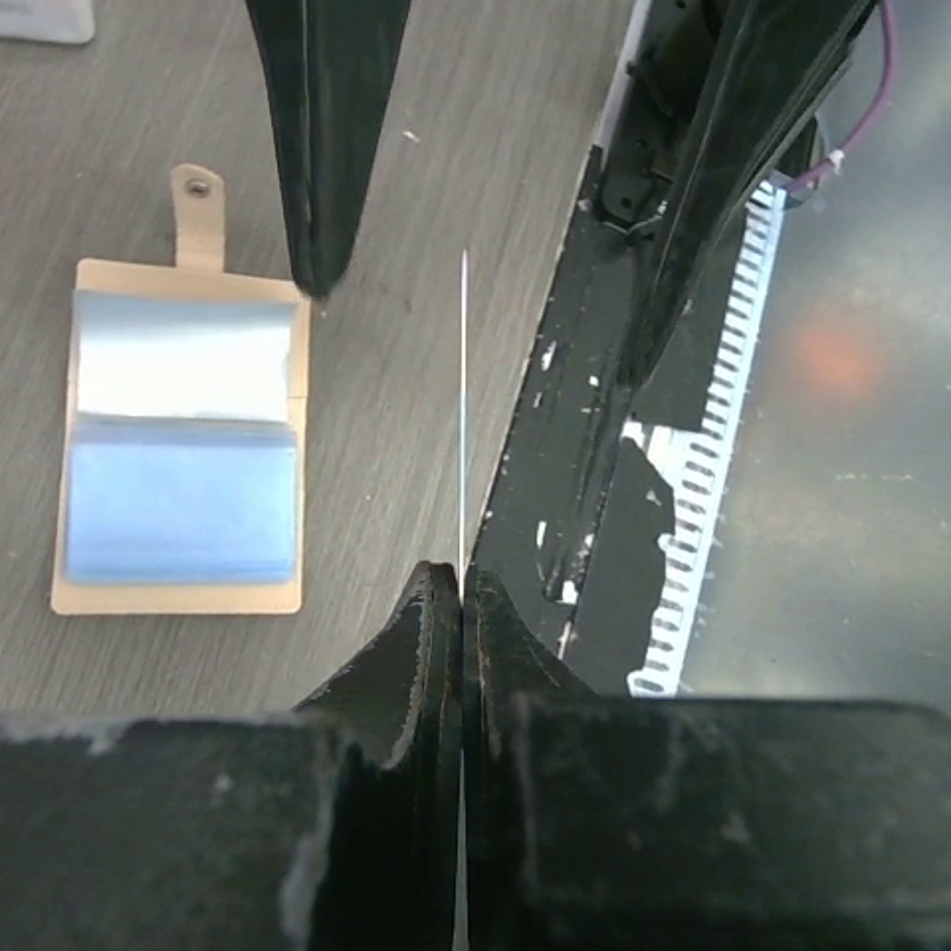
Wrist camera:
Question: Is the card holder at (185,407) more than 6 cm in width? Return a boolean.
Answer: true

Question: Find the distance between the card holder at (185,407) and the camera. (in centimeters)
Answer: That's 35.0 cm.

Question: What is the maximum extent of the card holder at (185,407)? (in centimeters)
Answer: It's about 19.4 cm long.

